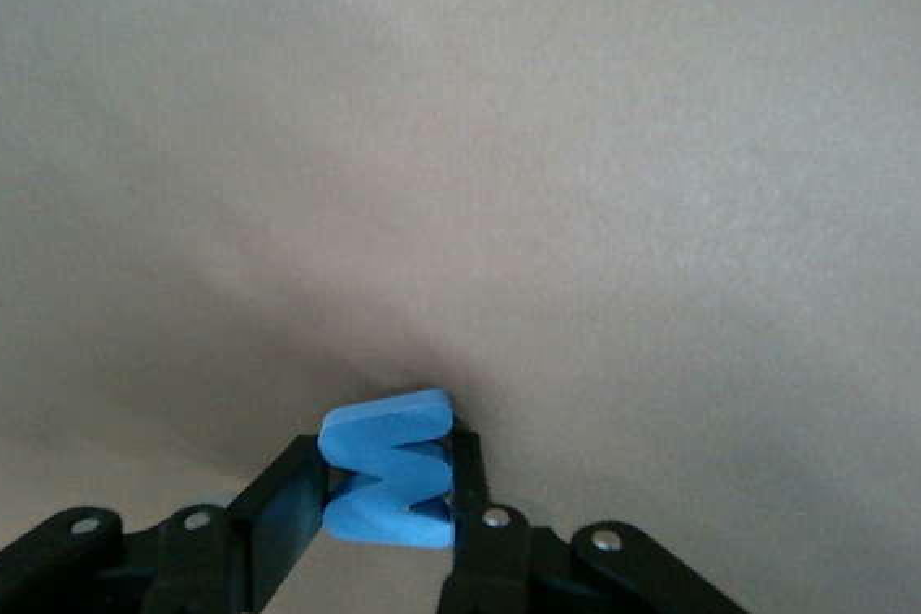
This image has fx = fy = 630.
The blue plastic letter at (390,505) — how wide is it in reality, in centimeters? ~2.6 cm.
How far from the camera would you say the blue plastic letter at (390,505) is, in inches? ~5.7 in.
